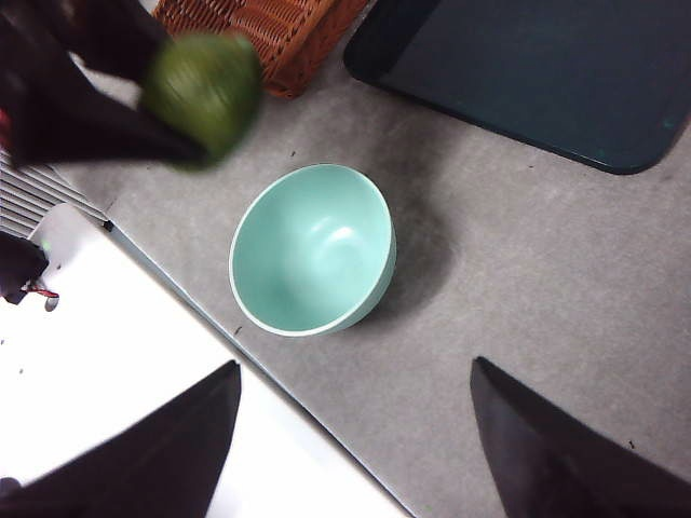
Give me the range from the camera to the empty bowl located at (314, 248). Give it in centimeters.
37.7cm.

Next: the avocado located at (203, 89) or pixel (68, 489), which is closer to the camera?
Pixel (68, 489).

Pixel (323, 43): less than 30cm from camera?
No.

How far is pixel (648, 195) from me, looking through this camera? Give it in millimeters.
299mm.

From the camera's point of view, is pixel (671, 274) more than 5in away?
Yes.

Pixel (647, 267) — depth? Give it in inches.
11.3in.

